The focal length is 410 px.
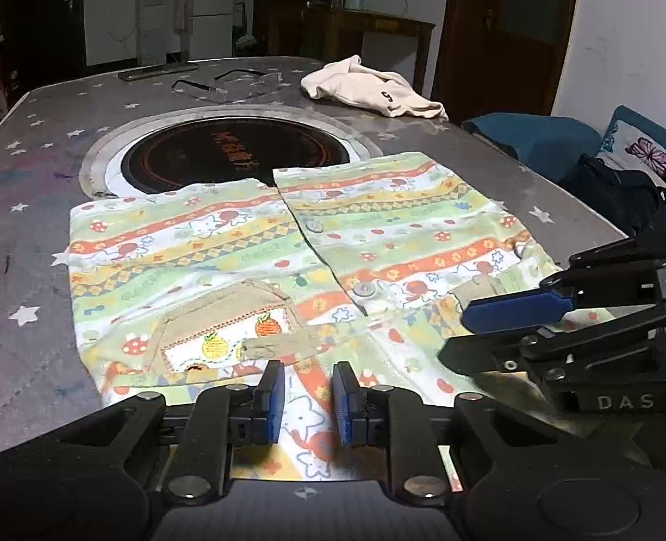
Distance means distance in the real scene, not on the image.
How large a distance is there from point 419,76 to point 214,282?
8.635ft

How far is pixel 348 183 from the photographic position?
0.349 m

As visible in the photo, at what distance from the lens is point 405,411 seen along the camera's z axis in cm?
9.2

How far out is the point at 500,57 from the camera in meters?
2.077

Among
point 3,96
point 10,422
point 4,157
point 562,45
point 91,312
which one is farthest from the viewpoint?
point 3,96

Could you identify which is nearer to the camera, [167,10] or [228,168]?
[228,168]

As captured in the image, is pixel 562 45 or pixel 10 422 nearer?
pixel 10 422

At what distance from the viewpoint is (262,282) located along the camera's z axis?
0.722 feet

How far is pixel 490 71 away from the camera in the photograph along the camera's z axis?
2180mm

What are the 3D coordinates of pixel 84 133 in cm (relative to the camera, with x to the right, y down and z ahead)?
(-31.3, -17.7, 42.3)

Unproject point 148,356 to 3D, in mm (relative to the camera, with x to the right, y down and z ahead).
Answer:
(-87, 41, 175)

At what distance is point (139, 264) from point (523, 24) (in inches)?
98.62

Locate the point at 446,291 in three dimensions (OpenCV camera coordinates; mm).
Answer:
(69, 13, 240)

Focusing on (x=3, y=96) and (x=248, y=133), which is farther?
(x=3, y=96)

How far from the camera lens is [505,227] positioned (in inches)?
12.05

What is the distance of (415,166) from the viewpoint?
1.258 feet

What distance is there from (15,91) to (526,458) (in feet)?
15.534

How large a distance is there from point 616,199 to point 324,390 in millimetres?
1207

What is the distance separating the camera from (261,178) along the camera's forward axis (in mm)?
359

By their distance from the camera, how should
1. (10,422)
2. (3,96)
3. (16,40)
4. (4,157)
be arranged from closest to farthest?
(10,422) → (4,157) → (3,96) → (16,40)

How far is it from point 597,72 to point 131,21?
446.2 cm

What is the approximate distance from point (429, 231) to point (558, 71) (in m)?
1.927

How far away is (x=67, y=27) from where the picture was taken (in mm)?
3117
